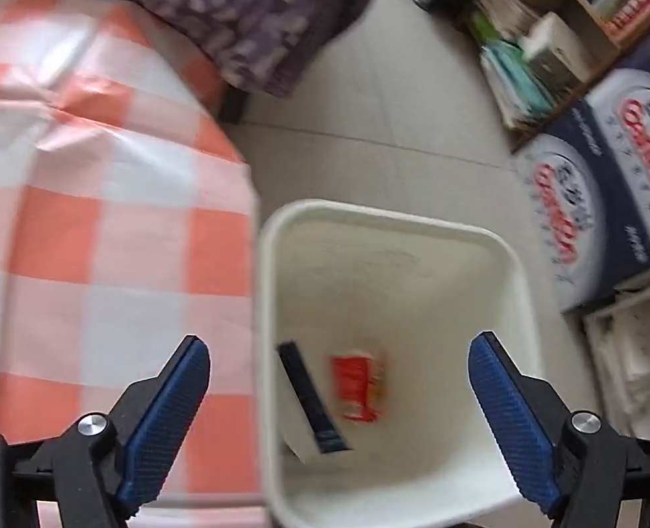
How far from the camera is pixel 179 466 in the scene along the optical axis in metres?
0.183

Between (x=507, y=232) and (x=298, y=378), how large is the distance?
0.508 meters

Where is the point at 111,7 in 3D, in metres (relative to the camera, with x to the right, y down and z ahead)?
(-0.204, -0.235, 0.288)

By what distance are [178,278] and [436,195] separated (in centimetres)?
56.3

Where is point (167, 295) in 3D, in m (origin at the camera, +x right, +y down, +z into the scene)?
(-0.088, 0.018, 0.215)

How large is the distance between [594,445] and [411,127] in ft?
2.468

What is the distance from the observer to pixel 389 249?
0.327 m

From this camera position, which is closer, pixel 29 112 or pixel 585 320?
pixel 29 112

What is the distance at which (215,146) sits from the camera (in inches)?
11.52

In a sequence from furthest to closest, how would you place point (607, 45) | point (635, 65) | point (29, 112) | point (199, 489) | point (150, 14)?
point (607, 45) > point (635, 65) > point (150, 14) > point (29, 112) > point (199, 489)

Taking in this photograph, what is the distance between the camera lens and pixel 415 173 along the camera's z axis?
697 mm

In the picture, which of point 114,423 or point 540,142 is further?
point 540,142

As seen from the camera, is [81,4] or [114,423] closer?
[114,423]

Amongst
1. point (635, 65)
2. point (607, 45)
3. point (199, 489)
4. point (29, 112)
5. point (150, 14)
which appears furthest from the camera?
point (607, 45)

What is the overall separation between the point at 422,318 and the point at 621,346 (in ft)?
1.587

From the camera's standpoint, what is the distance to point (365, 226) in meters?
0.291

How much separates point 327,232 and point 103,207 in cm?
15.4

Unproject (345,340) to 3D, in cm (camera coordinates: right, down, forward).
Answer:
(2.5, 9.3, 49.0)

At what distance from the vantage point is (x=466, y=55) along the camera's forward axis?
0.959 metres

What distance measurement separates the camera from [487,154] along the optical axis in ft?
2.629

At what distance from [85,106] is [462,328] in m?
0.374

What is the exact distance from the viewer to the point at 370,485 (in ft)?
1.136

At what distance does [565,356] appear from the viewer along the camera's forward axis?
661 millimetres
